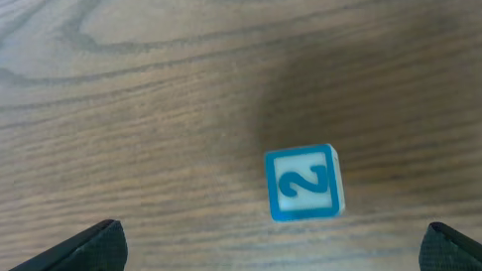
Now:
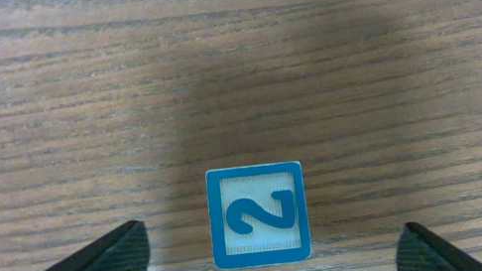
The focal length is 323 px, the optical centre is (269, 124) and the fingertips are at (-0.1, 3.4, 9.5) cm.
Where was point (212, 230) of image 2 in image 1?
[269, 194]
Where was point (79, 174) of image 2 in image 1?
[181, 164]
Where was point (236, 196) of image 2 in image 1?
[285, 170]
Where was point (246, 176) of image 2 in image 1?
[292, 155]
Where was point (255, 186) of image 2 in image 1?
[299, 162]
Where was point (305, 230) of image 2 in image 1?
[335, 194]
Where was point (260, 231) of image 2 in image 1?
[302, 195]
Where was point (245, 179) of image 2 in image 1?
[292, 157]
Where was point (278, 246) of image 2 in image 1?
[315, 206]
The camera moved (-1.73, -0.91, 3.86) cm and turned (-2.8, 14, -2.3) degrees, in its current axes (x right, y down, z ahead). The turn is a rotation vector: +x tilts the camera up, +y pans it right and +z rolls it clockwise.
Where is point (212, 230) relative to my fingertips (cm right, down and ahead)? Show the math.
Same point in image 1: (269, 194)
Lens distortion: small
With the camera's turn undone = (269, 194) rotated by (2.8, -14, 2.3) degrees = (186, 178)
Parallax in y = 178 - 230 = -52 px
Pixels from centre = 178 - 124 = 54 px
Depth = (focal length * move down - pixels from centre * move ahead) / parallax = (323 * (-0.91) - 54 * 3.86) / (-52) = (-293.93 - 208.44) / (-52) = -502.37 / (-52) = 9.7 cm
Right of the camera = (x - centre x) * depth / focal length = (212 - 269) * 9.7 / 323 = -1.7 cm
Down from the camera = (y - centre y) * depth / focal length = (230 - 124) * 9.7 / 323 = 3.2 cm
From the fingertips = (right, down, depth) - fingertips = (-1.7, 3.2, 9.7) - (-0.1, 3.4, 9.5) = (-1.6, -0.2, 0.2) cm
If I closed now, would that point be between the fingertips? yes
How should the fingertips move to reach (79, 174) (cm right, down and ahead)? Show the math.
Same point in image 1: (181, 164)
Lens distortion: small
With the camera's turn undone = (181, 164) rotated by (2.8, -14, 2.3) degrees = (87, 146)
Parallax in y = 146 - 174 = -28 px
Pixels from centre = 146 - 124 = 22 px
Depth = (focal length * move down - pixels from centre * move ahead) / parallax = (323 * (-0.91) - 22 * 3.86) / (-28) = (-293.93 - 84.92) / (-28) = -378.85 / (-28) = 13.5 cm
Right of the camera = (x - centre x) * depth / focal length = (79 - 269) * 13.5 / 323 = -7.9 cm
Down from the camera = (y - centre y) * depth / focal length = (174 - 124) * 13.5 / 323 = 2.1 cm
From the fingertips = (right, down, depth) - fingertips = (-7.9, 2.1, 13.5) - (-0.1, 3.4, 9.5) = (-7.8, -1.3, 4.0) cm
If I closed now, would that point be between the fingertips? no
